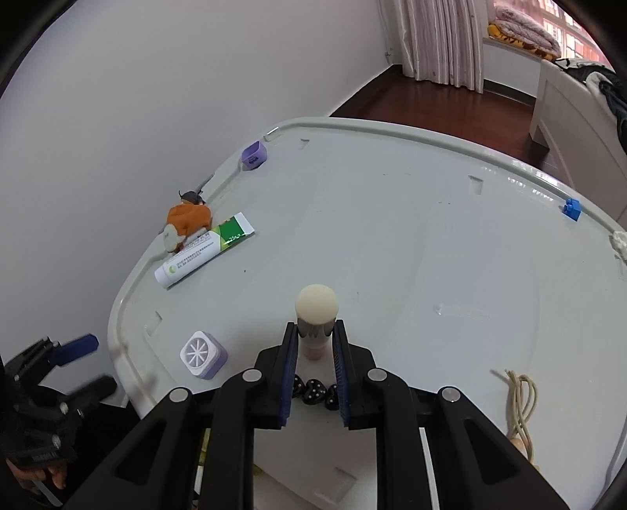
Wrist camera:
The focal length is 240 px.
The z-distance from the camera to the peach-and-cream tube at <315, 314> is 9.3cm.
Pixel <476, 111> sits 88.0cm from the camera.
Looking through the camera, pixel <139, 227> is about 41.7cm away.
